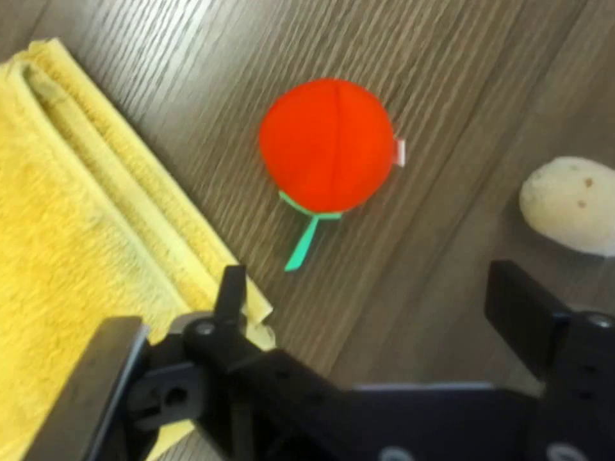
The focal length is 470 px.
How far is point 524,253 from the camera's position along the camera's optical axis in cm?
23.2

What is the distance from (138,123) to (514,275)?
162 millimetres

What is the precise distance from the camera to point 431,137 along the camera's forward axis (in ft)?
0.716

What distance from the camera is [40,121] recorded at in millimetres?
199

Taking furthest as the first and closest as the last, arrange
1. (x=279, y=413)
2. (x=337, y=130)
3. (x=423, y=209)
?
(x=423, y=209) > (x=337, y=130) > (x=279, y=413)

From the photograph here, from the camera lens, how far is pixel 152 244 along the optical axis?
0.700 feet

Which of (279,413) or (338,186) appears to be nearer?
(279,413)

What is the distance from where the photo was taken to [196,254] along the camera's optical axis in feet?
0.709

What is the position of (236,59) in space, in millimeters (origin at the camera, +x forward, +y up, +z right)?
(204, 75, -31)

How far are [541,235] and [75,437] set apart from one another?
0.218m

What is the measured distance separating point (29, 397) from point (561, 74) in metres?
0.290

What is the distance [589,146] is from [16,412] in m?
0.300

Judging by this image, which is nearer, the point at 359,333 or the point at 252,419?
the point at 252,419

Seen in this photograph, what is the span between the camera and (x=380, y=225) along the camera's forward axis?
22.3 centimetres

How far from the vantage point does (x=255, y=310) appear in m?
0.216

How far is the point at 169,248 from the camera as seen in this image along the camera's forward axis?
0.214 metres

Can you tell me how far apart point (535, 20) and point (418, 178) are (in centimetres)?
8.6

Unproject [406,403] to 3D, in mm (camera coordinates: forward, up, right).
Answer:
(87, -32, 18)

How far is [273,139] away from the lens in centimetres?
19.9

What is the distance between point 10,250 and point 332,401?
187mm

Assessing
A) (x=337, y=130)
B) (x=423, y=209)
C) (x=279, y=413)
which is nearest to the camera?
(x=279, y=413)

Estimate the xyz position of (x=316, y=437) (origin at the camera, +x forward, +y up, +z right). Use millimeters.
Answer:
(75, -33, 1)
